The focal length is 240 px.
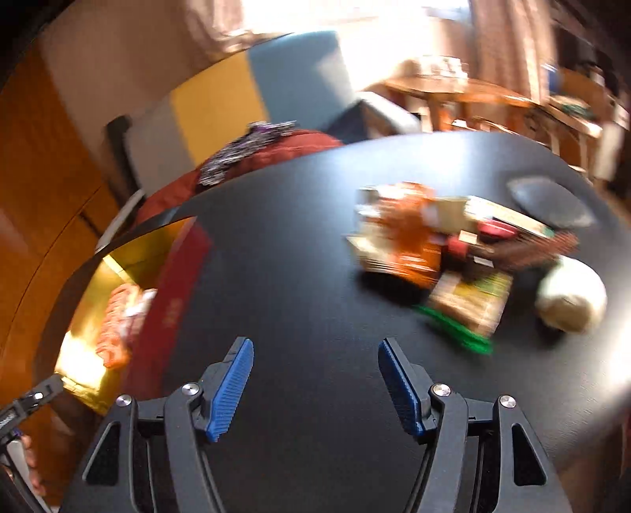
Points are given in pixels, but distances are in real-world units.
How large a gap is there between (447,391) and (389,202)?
0.546 ft

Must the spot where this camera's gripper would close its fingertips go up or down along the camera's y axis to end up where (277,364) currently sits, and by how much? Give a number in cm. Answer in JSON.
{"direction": "down", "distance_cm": 3.6}

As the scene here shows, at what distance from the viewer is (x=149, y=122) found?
775 mm

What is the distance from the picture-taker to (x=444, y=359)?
15.4 cm

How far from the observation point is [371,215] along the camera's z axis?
200 mm

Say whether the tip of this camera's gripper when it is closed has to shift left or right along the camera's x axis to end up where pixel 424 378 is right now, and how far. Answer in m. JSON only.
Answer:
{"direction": "right", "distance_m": 0.040}

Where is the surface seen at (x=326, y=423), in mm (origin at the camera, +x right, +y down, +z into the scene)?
(8, 104, 151)

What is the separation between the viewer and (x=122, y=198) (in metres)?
1.273

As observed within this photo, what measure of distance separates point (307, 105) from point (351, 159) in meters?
0.609

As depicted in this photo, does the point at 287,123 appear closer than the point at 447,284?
No

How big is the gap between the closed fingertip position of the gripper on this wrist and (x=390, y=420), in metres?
0.080

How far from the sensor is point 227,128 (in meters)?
0.823

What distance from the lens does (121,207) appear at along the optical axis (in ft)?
4.172

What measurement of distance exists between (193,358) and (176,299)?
7.8 cm

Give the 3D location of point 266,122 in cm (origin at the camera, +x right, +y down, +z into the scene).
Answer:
(-19.2, -61.4, 81.0)

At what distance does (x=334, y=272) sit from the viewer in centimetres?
23.7

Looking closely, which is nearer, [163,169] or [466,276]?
[466,276]

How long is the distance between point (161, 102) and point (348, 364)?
1.250m

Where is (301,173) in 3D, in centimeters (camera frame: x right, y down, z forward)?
(-2.4, -18.1, 39.8)

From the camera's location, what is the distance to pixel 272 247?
28.7 cm

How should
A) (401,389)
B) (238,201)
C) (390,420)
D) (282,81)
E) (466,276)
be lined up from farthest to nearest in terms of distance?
(282,81) > (238,201) > (466,276) > (390,420) > (401,389)

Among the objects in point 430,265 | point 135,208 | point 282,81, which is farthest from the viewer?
point 135,208

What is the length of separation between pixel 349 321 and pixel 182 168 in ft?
3.637

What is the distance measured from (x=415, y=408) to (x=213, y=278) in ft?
0.898

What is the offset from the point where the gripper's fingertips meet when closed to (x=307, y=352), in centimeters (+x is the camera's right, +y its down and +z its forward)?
(-0.7, 2.5, 6.2)

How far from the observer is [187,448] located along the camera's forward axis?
0.045 meters
